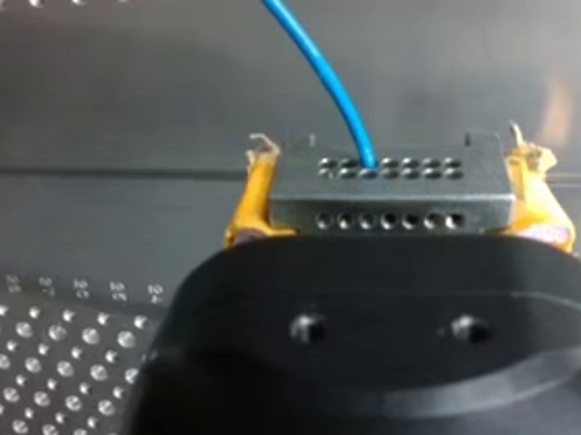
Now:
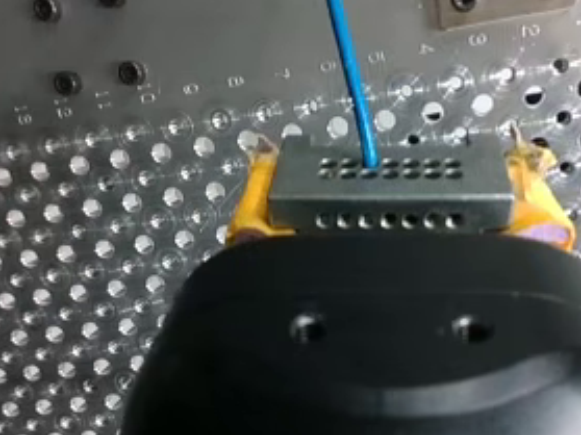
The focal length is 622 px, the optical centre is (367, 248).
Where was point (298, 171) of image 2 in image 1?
moved
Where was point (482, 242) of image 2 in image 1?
on the gripper
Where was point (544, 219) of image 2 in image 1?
moved
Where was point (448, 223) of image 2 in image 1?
moved
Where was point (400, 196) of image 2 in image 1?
moved
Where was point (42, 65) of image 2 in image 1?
out of view
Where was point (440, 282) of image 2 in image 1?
on the gripper
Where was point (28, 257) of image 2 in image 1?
out of view
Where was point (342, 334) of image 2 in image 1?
on the gripper
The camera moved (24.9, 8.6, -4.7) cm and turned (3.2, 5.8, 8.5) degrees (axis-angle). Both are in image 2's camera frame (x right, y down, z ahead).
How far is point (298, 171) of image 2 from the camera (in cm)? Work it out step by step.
Same point in image 1: it moved, so can't triangulate
Depth ≈ 12.7 cm
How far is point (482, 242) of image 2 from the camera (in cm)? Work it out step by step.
Same point in image 1: it moves with the camera, so can't triangulate
Depth ≈ 9.3 cm
